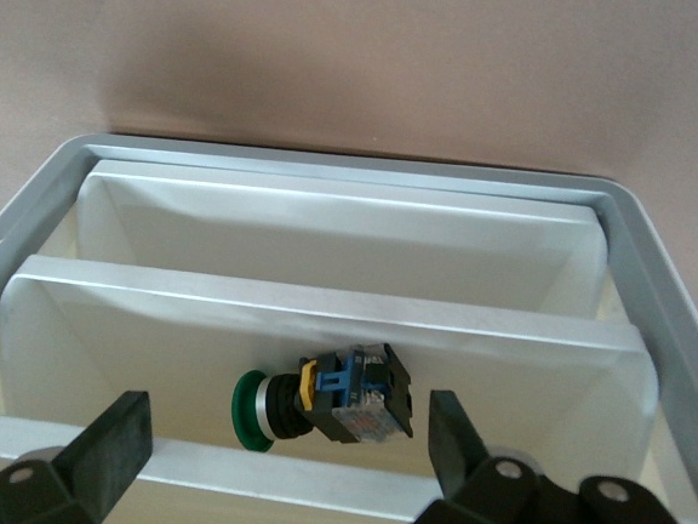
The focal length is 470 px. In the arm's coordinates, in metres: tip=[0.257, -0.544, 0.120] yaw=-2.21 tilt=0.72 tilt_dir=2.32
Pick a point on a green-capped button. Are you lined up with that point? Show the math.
Green-capped button: at (324, 402)
Spot straight below the gripper: (290, 415)
Error right in the image ≈ 0.009 m
Error up in the image ≈ -0.028 m (measured in the arm's xy plane; from this camera angle, the point appears above the landing spot)
Image right, in the arm's axes = (cos(yaw), sin(yaw)) = (cos(-2.21), sin(-2.21)) = (-0.597, -0.803)
Image up, in the arm's axes = (-sin(yaw), cos(yaw)) = (0.803, -0.597)
Move = error right · image right + error up · image up = 0.009 · (-0.597, -0.803) + (-0.028) · (0.803, -0.597) = (-0.028, 0.009) m
New position = tip + move = (0.257, -0.544) + (-0.028, 0.009) = (0.229, -0.535) m
Distance to move = √((-0.028)² + 0.009²) = 0.029 m
Lined up (within 0.02 m)? 0.029 ≥ 0.02, so no
